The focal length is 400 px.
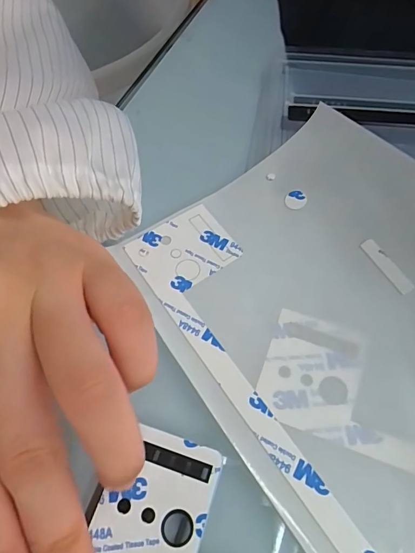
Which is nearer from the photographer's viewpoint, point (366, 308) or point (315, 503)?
point (315, 503)

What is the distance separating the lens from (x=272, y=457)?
141 millimetres

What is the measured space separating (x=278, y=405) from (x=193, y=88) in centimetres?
37.5

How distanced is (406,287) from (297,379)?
2.26 inches

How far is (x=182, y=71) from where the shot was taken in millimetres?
411

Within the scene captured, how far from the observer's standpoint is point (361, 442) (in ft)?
0.471

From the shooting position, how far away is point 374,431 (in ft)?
0.476

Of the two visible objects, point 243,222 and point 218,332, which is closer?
point 218,332

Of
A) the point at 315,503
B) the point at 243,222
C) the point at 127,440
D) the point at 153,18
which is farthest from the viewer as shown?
the point at 153,18

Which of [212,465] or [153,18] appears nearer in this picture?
[212,465]

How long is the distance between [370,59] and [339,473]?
0.240 m

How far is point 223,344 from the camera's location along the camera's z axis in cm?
16.3

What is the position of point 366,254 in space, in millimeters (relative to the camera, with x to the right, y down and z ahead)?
(68, -9, 171)

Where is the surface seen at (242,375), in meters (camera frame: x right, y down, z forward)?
(0.014, 0.039, 0.155)

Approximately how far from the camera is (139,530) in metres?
0.132

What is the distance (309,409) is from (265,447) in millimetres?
22

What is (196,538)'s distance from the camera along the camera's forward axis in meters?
0.130

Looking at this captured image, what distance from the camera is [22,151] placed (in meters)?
0.141

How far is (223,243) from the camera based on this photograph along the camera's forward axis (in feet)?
0.610

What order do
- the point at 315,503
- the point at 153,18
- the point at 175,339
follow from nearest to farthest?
the point at 315,503 < the point at 175,339 < the point at 153,18

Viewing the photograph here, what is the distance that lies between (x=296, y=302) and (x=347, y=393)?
41 mm

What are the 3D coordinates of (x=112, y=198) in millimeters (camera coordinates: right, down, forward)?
(-37, -31, 158)

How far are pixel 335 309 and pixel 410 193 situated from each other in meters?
0.056
